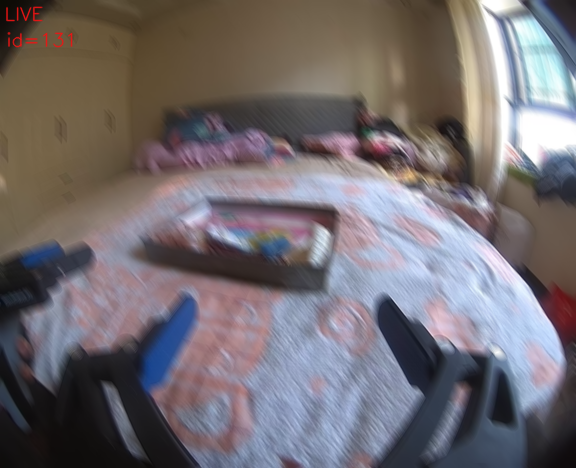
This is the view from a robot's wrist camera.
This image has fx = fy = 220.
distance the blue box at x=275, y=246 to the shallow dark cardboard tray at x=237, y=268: 7 centimeters.
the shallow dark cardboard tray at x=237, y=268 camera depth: 27 centimeters.
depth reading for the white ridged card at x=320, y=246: 28 centimeters.
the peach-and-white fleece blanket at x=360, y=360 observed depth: 17 centimeters.
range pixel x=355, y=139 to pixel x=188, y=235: 173 centimeters.
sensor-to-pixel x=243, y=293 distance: 26 centimeters.
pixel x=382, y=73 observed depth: 175 centimeters.
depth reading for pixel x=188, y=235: 32 centimeters.
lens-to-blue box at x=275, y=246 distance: 31 centimeters.
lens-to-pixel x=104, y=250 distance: 35 centimeters.
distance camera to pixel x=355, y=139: 166 centimeters.
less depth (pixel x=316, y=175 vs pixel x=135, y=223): Pixel x=135, y=223.
